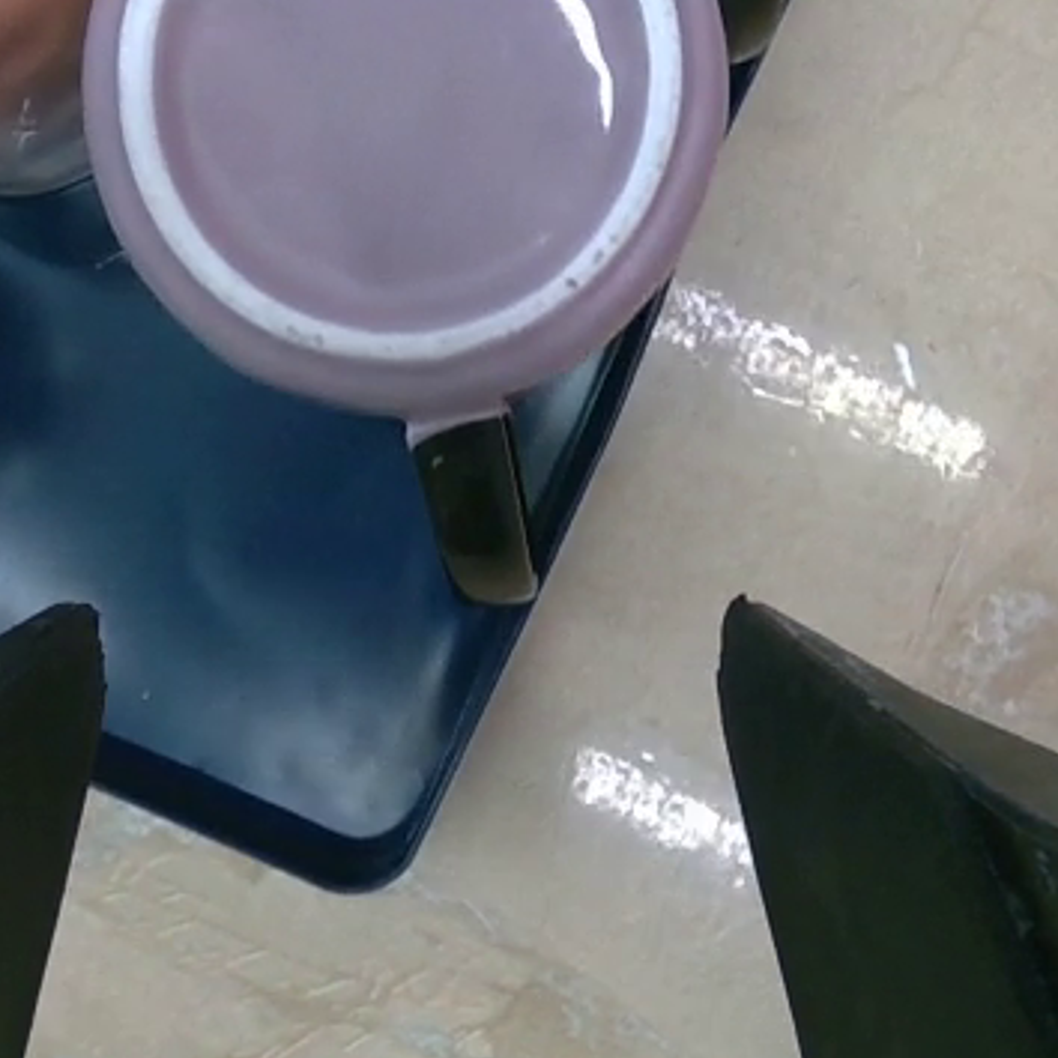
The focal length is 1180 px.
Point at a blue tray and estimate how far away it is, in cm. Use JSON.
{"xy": [306, 676], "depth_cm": 24.4}
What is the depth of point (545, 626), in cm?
24.4
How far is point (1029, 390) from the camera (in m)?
0.23
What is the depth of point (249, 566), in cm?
24.2
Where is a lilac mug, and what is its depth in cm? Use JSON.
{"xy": [404, 73], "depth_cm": 14.5}
